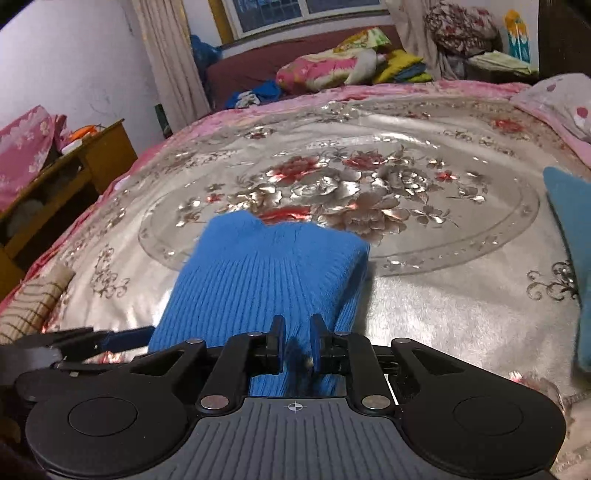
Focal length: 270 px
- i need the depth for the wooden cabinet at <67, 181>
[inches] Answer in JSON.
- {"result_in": 38.8}
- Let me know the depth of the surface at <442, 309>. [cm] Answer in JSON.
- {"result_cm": 21.4}
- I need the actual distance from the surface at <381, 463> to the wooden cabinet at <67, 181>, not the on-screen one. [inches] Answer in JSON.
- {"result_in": 61.2}
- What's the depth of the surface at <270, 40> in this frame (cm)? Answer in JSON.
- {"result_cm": 172.9}
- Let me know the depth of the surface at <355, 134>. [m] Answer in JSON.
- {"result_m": 0.552}
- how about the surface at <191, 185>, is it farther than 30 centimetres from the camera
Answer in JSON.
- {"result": true}
